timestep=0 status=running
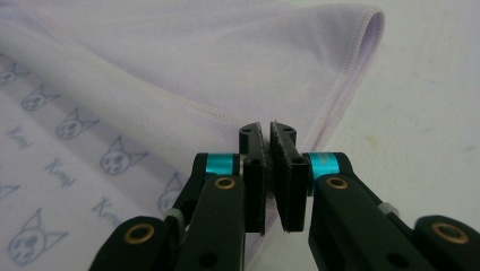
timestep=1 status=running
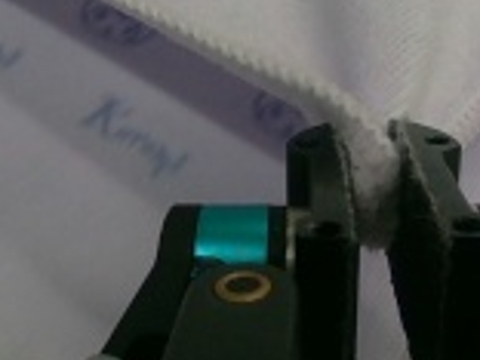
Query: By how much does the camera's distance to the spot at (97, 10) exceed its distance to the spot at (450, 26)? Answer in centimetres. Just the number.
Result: 2.5
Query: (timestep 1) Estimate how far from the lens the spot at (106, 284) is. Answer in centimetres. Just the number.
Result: 13.6
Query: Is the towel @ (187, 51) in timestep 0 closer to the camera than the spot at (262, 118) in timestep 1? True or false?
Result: false
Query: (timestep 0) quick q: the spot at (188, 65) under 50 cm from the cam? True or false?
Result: true
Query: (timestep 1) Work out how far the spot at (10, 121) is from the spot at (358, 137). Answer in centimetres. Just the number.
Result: 8.9
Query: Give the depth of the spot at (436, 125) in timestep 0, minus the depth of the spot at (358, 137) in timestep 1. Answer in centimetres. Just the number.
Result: 5.8
